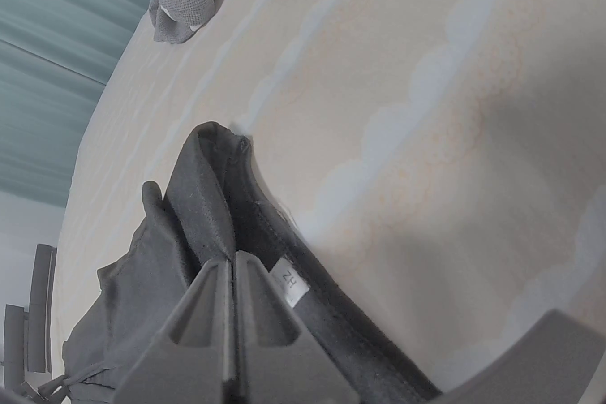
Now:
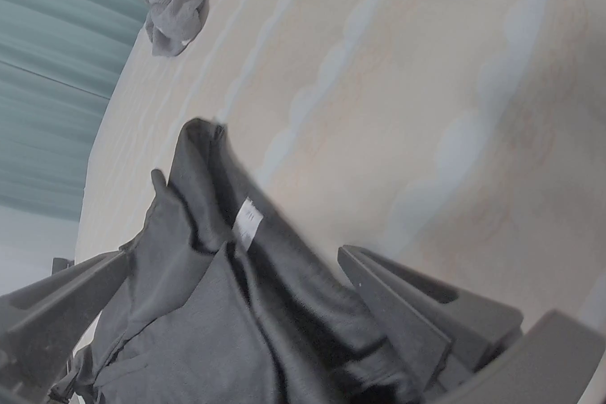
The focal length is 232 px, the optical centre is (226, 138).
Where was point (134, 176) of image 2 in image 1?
[123, 178]
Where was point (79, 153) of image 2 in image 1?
[70, 139]
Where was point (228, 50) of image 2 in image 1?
[254, 39]
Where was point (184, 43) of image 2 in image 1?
[193, 29]
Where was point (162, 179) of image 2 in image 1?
[155, 197]
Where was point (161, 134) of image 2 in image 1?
[157, 135]
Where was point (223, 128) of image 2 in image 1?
[249, 142]
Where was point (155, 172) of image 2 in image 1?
[148, 185]
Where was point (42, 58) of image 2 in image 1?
[39, 39]
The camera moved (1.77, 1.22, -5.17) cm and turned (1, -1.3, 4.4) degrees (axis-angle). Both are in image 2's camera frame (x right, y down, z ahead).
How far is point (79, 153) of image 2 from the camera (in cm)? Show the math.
Match in image 1: (70, 139)
Lens distortion: too large to triangulate
Depth by eye ≈ 178.9 cm
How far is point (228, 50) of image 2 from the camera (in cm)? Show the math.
Match in image 1: (254, 39)
Lens distortion: small
With the camera's turn undone = (254, 39) rotated by (-1, 1.3, -4.4) degrees = (252, 41)
Shift in x = 252 − 228 = 24 px
Pixels from centre = 252 − 226 = 26 px
Depth = (focal length × move right − pixels from centre × move ahead) ÷ shift = (232 × 1.77 − 26 × (-5.17)) ÷ 24 = (410.64 − (-134.42)) ÷ 24 = 545.06 ÷ 24 = 22.7 cm
